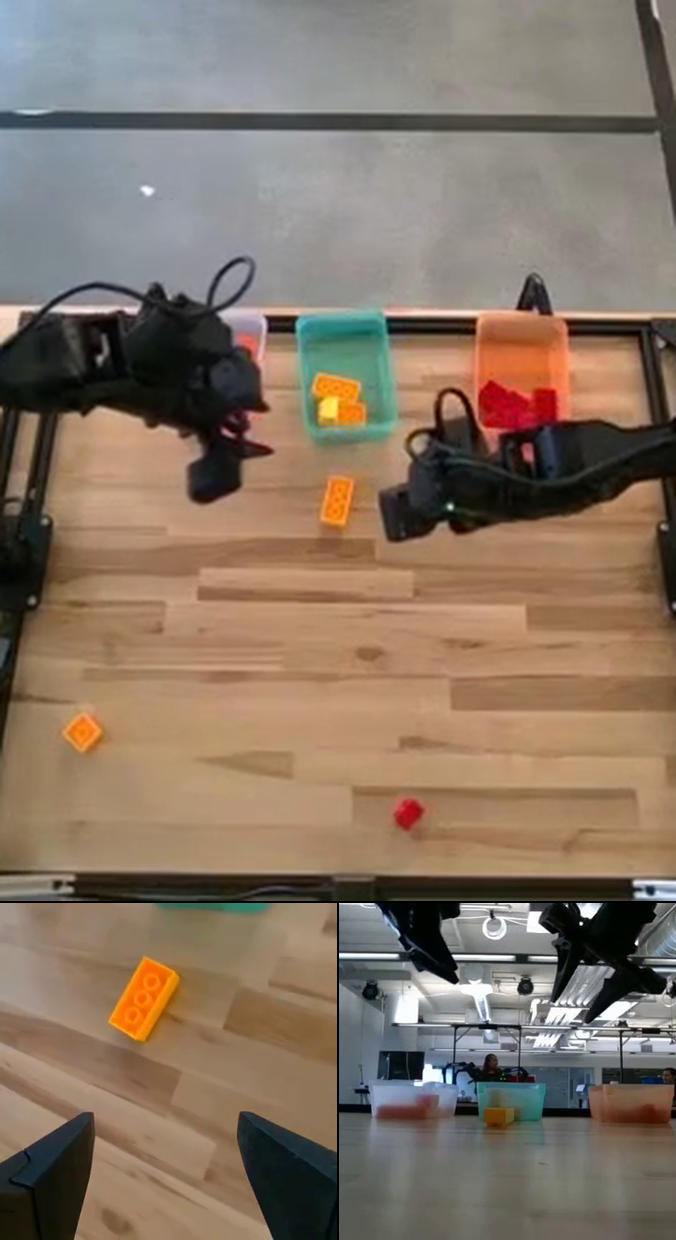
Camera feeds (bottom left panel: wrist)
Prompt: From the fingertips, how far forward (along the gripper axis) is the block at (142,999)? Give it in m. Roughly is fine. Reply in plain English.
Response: Along the tool axis, the block at (142,999) sits beyond the tool tip by 0.17 m.

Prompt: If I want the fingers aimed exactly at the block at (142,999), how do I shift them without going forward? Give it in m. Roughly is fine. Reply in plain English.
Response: Relative to where the gripper currently aims, the block at (142,999) lies 0.01 m left and 0.02 m up.

